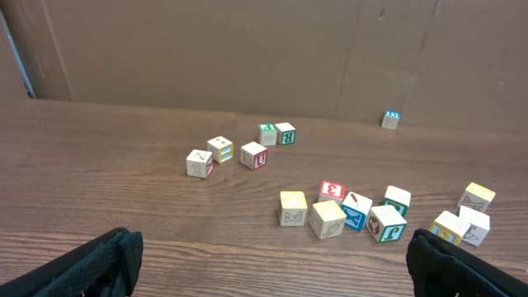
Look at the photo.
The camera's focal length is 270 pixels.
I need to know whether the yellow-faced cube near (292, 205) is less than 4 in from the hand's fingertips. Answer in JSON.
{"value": false}
